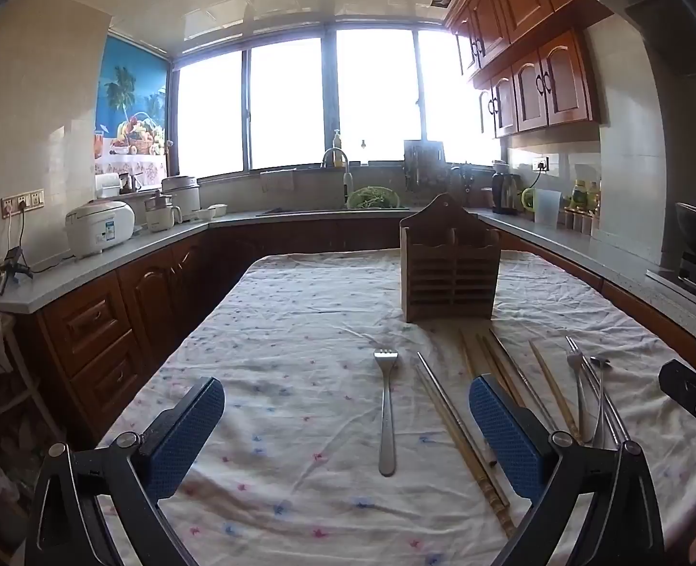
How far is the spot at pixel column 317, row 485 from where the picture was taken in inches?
7.2 inches
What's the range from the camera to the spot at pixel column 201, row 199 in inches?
79.2 inches
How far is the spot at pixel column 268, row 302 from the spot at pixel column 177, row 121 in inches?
93.5 inches
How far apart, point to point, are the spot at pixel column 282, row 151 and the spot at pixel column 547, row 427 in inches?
89.5 inches
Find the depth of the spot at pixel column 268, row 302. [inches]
20.6 inches
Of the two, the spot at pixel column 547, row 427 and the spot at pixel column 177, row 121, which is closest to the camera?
the spot at pixel column 547, row 427
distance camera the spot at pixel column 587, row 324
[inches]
14.8 inches
